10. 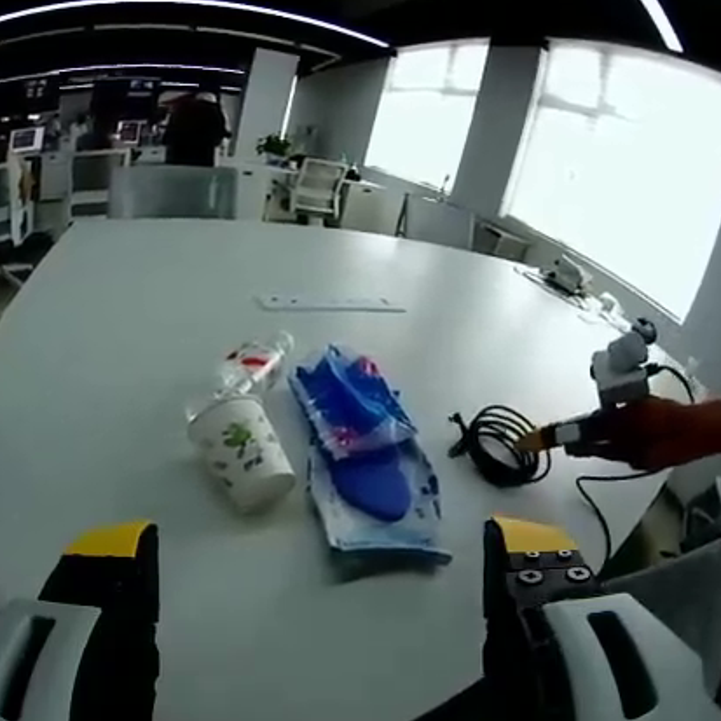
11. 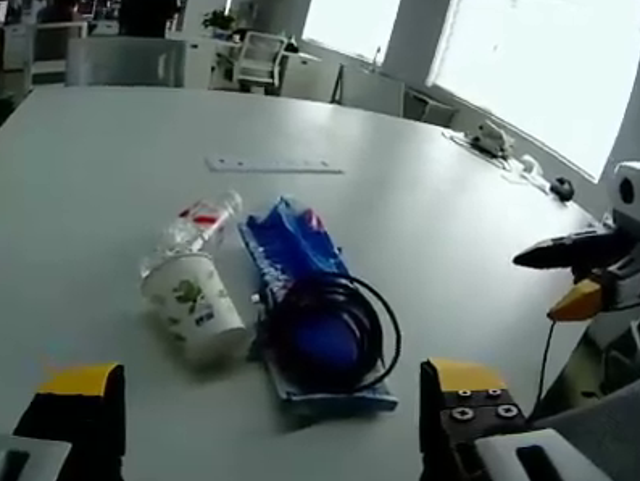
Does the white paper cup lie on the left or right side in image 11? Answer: left
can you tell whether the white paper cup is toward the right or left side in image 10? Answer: left
